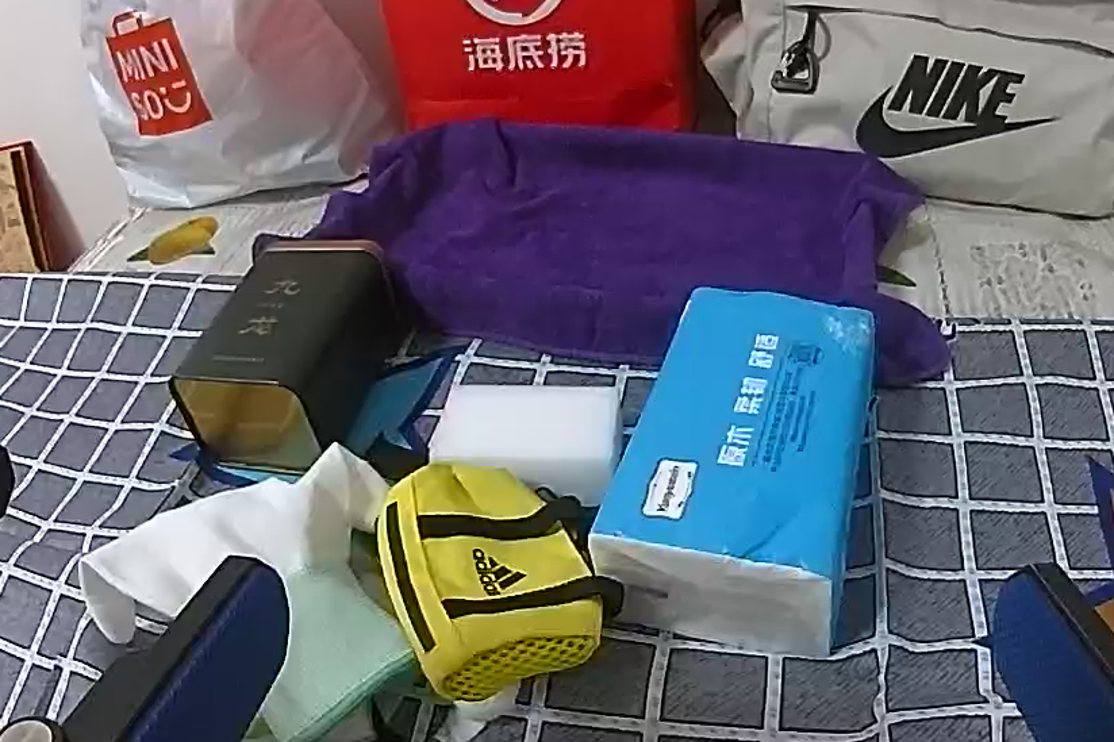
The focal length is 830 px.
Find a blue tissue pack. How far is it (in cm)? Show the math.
Pixel: (726, 507)
Edge pixels: (626, 447), (853, 486)
Span in the image = √((853 - 626)² + (486 - 447)²) = 230 px
True span ≈ 8.7 cm
Depth = focal length × true span / span in the image = 830 × 8.7 / 230 = 31.4 cm
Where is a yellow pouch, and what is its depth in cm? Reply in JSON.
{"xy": [492, 592], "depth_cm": 28.4}
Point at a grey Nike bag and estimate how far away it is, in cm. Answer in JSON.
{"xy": [1003, 87], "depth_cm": 51.8}
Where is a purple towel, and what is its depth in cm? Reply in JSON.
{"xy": [553, 239], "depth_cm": 53.8}
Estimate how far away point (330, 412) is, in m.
0.39
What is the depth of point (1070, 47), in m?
0.51
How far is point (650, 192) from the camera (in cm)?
58.1
